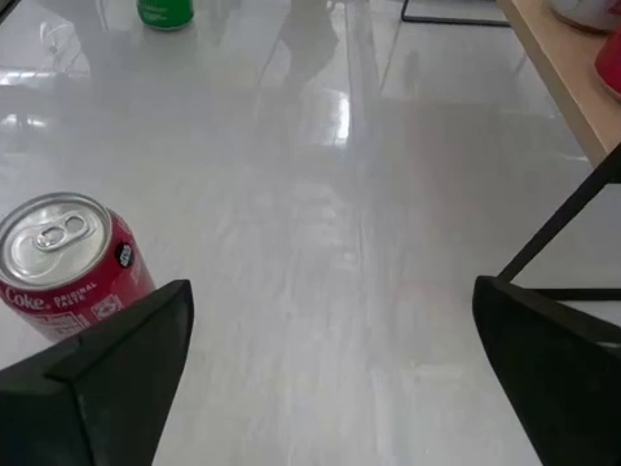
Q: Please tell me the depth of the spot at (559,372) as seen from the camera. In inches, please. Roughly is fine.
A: 3
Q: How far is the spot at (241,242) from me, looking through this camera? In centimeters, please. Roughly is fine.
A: 35
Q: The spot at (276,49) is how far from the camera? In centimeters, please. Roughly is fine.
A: 51
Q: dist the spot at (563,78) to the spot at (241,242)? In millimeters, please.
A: 251
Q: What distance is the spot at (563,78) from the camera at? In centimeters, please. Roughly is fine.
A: 26
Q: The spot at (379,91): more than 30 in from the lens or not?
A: no
